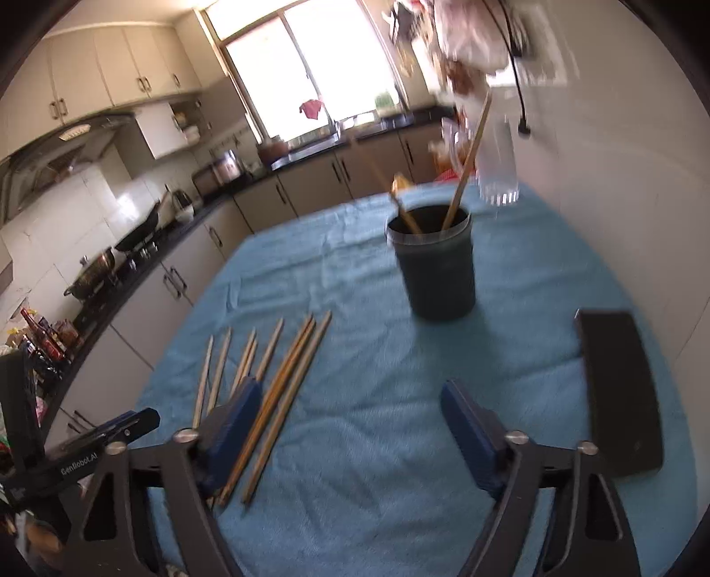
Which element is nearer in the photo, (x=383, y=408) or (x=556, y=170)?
(x=383, y=408)

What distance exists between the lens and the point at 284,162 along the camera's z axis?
4.922 ft

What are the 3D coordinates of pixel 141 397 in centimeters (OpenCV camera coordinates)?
(-34.9, 15.2, 33.9)

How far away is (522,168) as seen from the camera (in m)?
0.608

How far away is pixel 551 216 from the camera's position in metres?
0.325

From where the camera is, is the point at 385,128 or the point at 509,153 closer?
the point at 509,153

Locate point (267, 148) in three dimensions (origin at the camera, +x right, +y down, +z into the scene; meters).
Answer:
(-0.577, -1.114, 1.615)

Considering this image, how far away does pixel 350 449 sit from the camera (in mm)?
199

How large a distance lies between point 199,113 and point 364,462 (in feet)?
8.256

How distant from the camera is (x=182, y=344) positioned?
41.3 cm

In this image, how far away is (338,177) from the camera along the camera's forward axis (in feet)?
4.657

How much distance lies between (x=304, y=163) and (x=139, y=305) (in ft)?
3.690

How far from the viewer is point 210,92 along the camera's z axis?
4.738 ft

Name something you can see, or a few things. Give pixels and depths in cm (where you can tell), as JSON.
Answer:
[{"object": "phone", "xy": [621, 391]}, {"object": "chopsticks", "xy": [284, 377], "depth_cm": 27.8}, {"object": "holder", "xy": [437, 271], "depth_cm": 22.4}]

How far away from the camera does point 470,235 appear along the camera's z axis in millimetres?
215

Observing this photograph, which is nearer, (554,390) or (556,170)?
(554,390)

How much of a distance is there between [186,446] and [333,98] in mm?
2169

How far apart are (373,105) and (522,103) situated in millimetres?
1515
